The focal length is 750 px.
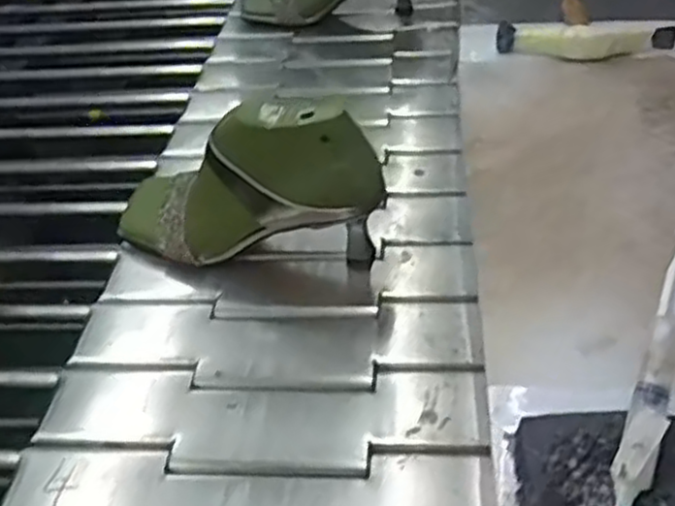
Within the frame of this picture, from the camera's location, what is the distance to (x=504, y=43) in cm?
71.9

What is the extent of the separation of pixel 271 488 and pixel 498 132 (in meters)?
0.34

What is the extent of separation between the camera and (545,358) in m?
0.45

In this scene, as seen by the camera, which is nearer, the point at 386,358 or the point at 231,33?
the point at 386,358

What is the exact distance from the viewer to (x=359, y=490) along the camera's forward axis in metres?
0.46

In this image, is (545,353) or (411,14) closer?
(545,353)

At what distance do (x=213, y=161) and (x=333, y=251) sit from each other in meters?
0.13

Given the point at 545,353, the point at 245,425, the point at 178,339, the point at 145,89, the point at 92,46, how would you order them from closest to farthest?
the point at 545,353 < the point at 245,425 < the point at 178,339 < the point at 145,89 < the point at 92,46

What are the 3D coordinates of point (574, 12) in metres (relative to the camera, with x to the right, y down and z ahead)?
(0.242, -0.246, 0.742)

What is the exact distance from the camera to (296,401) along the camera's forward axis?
1.703 ft

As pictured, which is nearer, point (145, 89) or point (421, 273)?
point (421, 273)

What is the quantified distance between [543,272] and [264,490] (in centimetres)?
22.7

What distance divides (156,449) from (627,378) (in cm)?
29.4

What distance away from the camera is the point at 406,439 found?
1.579 feet

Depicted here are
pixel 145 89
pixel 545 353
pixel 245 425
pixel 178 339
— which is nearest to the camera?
pixel 545 353

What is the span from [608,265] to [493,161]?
142 millimetres

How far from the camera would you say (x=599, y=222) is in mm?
532

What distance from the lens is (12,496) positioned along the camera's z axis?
0.49 m

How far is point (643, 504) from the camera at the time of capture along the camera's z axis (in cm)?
34.6

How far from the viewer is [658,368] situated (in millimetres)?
358

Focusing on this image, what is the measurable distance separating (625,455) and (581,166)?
280mm

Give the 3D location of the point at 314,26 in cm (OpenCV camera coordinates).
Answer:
(-2.8, -28.1, 91.8)

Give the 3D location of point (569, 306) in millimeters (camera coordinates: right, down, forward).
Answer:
(149, 34, 479)
